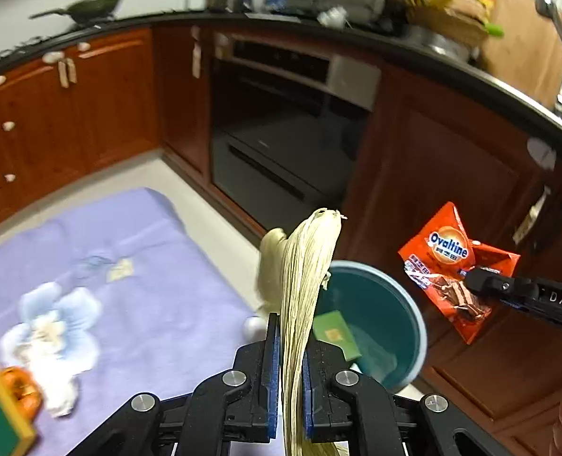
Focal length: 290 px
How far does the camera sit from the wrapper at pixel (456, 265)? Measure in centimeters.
Close to 20.3 cm.
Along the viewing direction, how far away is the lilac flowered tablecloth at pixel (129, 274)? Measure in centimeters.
It's 34.1 cm away.
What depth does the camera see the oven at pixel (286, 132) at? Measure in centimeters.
71.0 cm.
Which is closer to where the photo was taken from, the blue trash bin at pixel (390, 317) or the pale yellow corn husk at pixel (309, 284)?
Closer: the pale yellow corn husk
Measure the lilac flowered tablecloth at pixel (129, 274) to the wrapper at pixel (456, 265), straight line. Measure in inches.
Somewhere around 14.5 in.
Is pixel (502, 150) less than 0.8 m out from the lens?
yes
